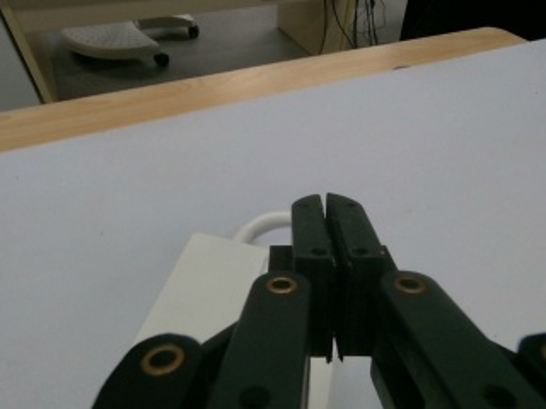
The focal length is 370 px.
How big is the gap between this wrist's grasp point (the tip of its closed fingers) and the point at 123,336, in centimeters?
12.8

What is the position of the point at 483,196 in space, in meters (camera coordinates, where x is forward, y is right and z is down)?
(0.266, 0.155, -0.006)

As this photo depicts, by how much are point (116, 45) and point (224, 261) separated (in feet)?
5.298

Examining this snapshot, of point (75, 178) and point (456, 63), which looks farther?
point (456, 63)

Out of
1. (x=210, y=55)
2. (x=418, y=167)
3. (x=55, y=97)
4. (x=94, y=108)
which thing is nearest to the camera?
(x=418, y=167)

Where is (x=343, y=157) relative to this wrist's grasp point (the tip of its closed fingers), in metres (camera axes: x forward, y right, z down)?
(0.177, 0.042, -0.044)

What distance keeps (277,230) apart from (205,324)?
0.085 meters

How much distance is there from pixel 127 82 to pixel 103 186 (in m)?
1.423

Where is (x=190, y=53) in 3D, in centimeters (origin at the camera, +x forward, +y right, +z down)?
(171.7, -38.0, -69.7)

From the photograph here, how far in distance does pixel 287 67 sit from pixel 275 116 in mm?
136

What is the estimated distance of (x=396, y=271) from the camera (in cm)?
7.5

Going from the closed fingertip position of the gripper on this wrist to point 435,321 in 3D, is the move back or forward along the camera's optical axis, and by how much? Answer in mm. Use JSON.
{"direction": "back", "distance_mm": 53}

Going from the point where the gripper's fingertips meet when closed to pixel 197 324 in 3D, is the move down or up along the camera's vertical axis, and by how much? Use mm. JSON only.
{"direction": "down", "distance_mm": 46}

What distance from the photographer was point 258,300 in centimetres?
6.8

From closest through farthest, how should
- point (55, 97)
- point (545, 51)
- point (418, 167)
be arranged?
point (418, 167) → point (545, 51) → point (55, 97)

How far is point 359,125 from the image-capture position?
321 mm

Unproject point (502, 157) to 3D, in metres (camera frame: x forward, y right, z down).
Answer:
(0.298, 0.190, -0.039)

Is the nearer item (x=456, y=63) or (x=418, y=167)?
(x=418, y=167)

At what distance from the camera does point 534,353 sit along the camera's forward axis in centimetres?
5.6

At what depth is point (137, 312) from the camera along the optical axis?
0.639 feet

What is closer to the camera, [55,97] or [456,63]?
[456,63]

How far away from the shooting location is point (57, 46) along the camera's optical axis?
1713 mm

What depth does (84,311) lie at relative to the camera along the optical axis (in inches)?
7.65

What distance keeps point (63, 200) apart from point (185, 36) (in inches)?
71.71

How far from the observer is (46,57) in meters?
1.464

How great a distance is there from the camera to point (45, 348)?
181 millimetres

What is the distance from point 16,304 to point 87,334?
0.146ft
